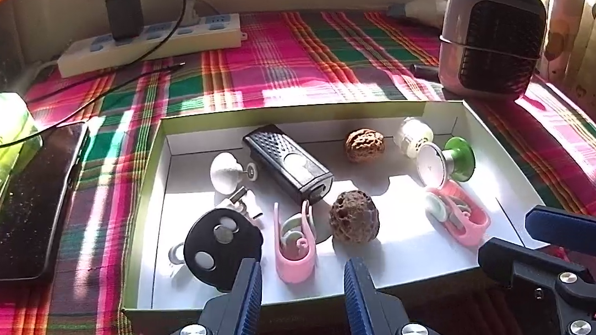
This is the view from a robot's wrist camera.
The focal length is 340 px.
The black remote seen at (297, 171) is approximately 2.7 centimeters in width.
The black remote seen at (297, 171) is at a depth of 20.9 centimeters.
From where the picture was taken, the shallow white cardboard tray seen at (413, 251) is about 19.5 centimeters away.
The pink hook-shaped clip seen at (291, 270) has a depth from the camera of 17.3 centimeters.
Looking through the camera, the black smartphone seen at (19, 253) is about 16.5 centimeters away.
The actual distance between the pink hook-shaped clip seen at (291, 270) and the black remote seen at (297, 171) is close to 6.4 centimeters.
